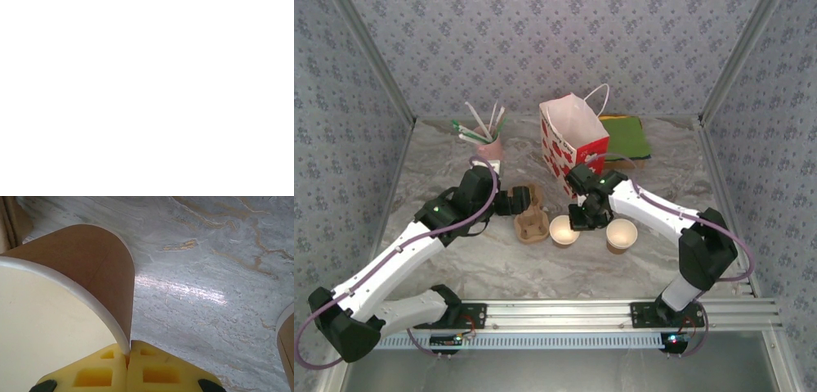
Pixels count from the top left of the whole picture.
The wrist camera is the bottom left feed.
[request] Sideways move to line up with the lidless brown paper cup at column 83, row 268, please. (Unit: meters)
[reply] With respect to the gripper tips, the lateral displacement of the lidless brown paper cup at column 83, row 268 is 0.016 m to the left.
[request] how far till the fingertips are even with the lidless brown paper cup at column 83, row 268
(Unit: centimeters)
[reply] Along the gripper's pointing direction, the lidless brown paper cup at column 83, row 268 lies ahead of the fingertips by 0.6 cm.
